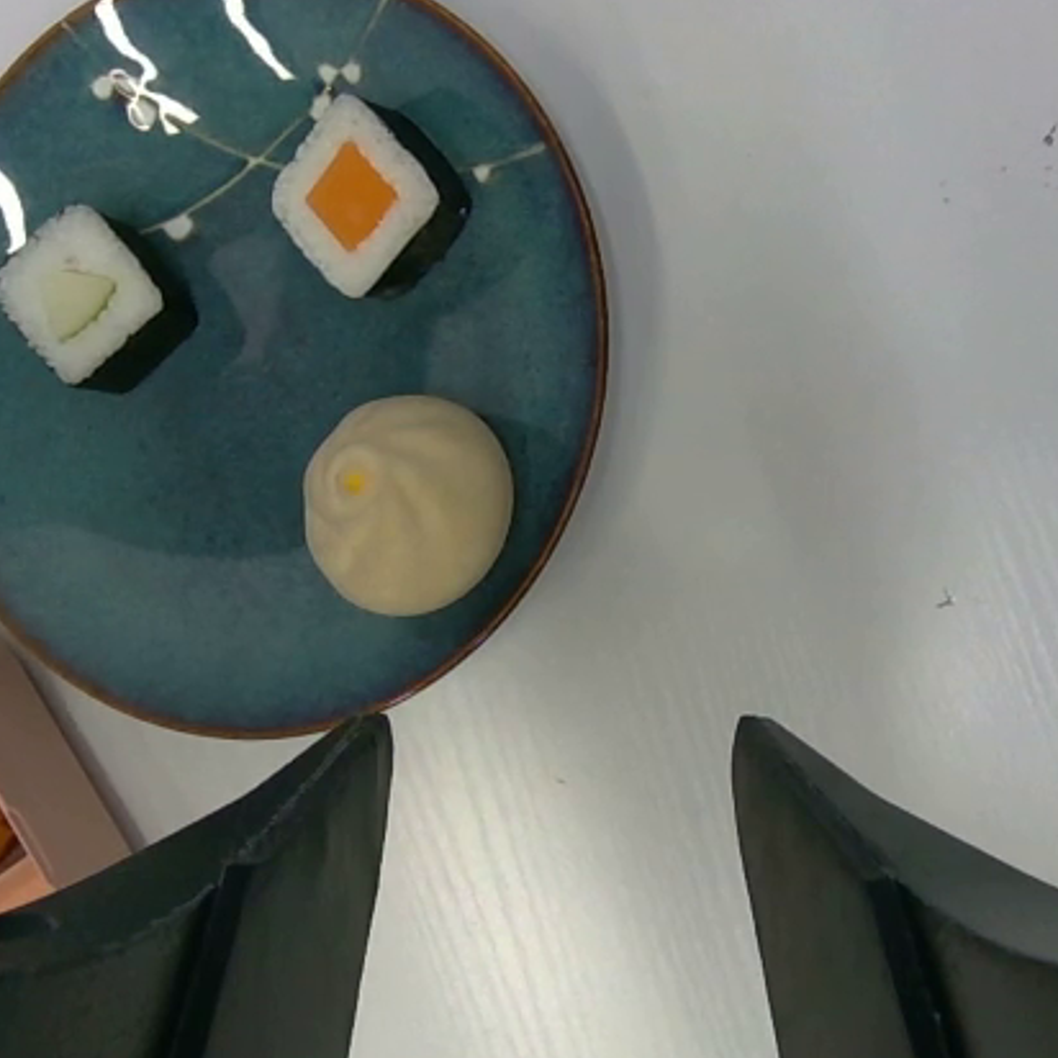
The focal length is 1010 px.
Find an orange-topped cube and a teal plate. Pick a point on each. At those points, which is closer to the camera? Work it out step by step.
Orange-topped cube: pixel (350, 199), depth ~ 26.2 cm
Teal plate: pixel (124, 527), depth ~ 30.8 cm
Depths: 26.2 < 30.8
Closer to the camera: orange-topped cube
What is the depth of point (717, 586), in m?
0.282
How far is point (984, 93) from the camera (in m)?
0.258
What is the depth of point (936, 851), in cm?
9.3
